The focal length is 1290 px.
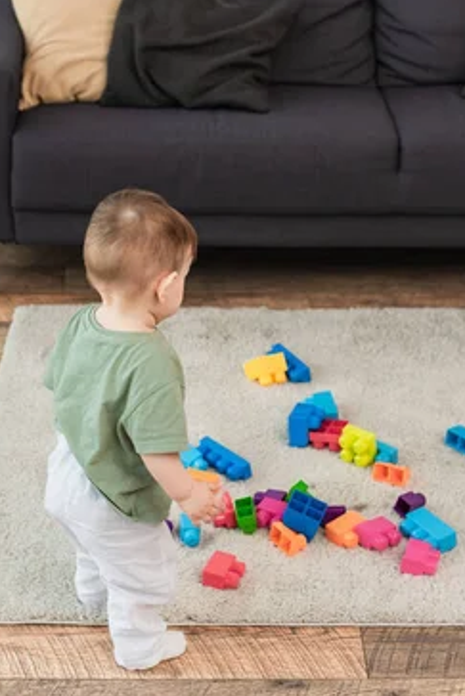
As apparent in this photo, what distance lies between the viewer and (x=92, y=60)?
3.65m

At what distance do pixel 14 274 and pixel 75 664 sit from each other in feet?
5.41

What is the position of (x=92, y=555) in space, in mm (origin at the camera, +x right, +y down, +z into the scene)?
(-245, 363, 2274)

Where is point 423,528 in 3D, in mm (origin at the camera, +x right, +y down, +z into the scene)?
(386, 365, 2652)

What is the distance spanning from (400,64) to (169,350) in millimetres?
2111

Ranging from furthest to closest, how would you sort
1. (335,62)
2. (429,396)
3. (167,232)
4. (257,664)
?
(335,62)
(429,396)
(257,664)
(167,232)

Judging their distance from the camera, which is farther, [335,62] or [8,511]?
[335,62]

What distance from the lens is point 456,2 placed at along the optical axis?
3.85 m

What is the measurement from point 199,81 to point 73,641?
1.77 m

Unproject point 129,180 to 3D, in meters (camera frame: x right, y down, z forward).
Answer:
(-0.28, -0.45, 3.47)

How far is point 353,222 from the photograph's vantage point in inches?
142

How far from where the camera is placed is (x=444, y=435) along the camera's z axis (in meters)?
3.04

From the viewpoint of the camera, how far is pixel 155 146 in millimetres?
3445

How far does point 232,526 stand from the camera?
2710 millimetres

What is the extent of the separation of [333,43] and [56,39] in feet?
2.74

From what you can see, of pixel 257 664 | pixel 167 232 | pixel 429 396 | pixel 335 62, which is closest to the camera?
pixel 167 232

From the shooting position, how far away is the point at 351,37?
12.7ft

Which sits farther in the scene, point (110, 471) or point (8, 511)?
point (8, 511)

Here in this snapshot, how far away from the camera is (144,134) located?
136 inches

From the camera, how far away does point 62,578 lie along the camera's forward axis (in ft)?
8.34

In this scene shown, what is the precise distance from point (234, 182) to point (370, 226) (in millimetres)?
411

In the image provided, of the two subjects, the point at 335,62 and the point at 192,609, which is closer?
the point at 192,609

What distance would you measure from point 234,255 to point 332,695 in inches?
72.6
